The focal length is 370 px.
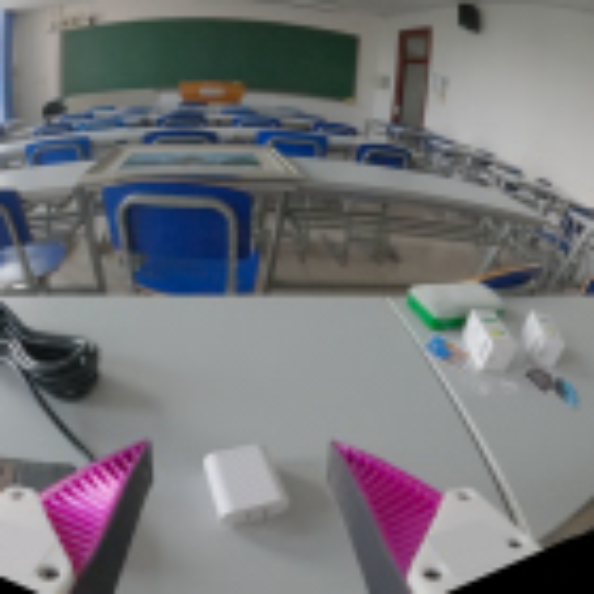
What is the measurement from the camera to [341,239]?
2.733 m

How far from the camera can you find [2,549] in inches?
1.95

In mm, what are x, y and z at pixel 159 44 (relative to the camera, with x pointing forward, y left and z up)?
(4985, 2181, 4422)

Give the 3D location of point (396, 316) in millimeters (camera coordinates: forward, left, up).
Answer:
(501, -139, -25)

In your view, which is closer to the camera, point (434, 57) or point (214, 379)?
point (214, 379)

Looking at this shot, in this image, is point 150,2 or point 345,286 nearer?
point 345,286

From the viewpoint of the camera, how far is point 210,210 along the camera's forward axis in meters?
0.826

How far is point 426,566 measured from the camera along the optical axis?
2.61 inches

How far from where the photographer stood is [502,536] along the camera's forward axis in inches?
2.79

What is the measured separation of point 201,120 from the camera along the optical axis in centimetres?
241.3

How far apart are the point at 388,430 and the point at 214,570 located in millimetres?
200

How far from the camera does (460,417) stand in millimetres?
350

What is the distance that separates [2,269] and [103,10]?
635.4 centimetres

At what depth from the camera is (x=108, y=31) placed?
14.929ft

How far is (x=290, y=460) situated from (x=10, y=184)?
116.9 cm

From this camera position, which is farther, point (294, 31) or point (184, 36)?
point (294, 31)

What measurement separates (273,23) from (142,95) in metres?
2.717

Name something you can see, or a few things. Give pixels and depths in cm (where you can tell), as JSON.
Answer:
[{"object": "white table", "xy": [256, 367], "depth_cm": 37.6}, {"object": "black cable", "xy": [27, 345]}, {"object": "white charger block", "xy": [243, 481], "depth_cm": 23.6}, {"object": "green chalkboard", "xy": [205, 53], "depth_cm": 532.0}]
